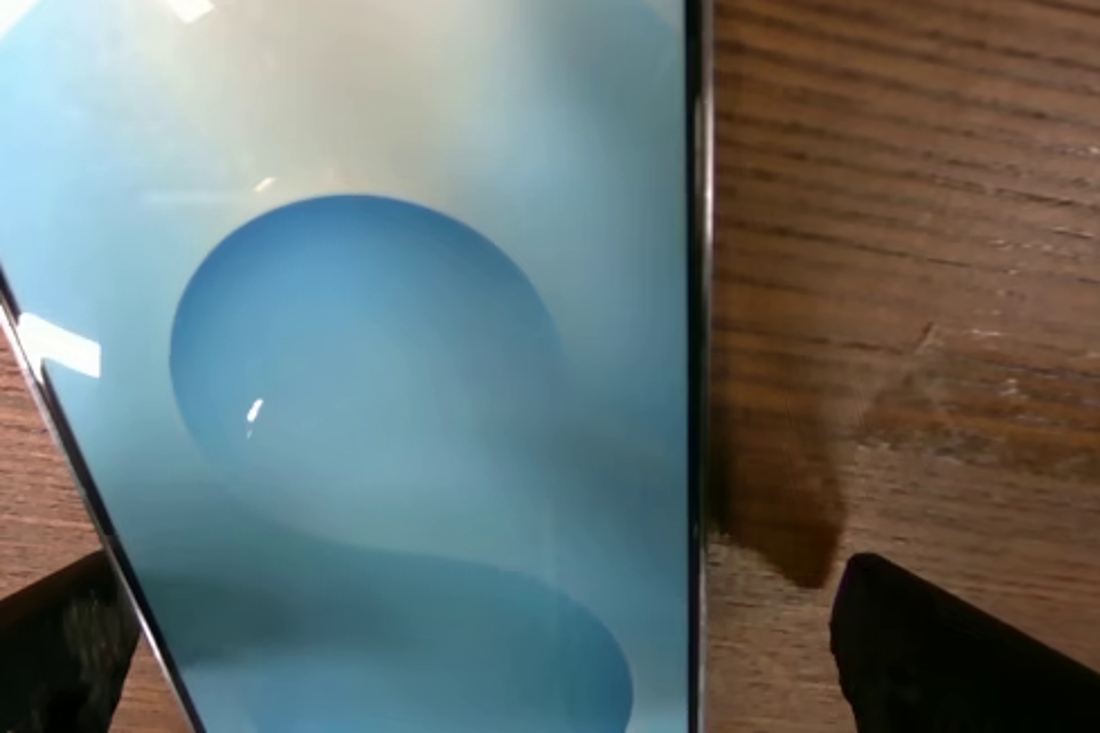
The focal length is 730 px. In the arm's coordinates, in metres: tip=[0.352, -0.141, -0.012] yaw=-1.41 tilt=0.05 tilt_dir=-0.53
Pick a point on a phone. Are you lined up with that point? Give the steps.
Phone: at (358, 329)
Going straight down, the gripper lands at: (488, 587)
Error right in the image ≈ -0.013 m
Error up in the image ≈ 0.041 m
Image right, in the arm's axes = (cos(yaw), sin(yaw)) = (cos(-1.41), sin(-1.41)) = (0.160, -0.987)
Image up, in the arm's axes = (-sin(yaw), cos(yaw)) = (0.987, 0.160)
Move = error right × image right + error up × image up = -0.013 × (0.160, -0.987) + 0.041 × (0.987, 0.160) = (0.038, 0.019) m
New position = tip + move = (0.352, -0.141) + (0.038, 0.019) = (0.390, -0.122) m
Length of the move = √(0.038² + 0.019²) = 0.042 m
Lined up (within 0.02 m)? 0.042 ≥ 0.02, so no
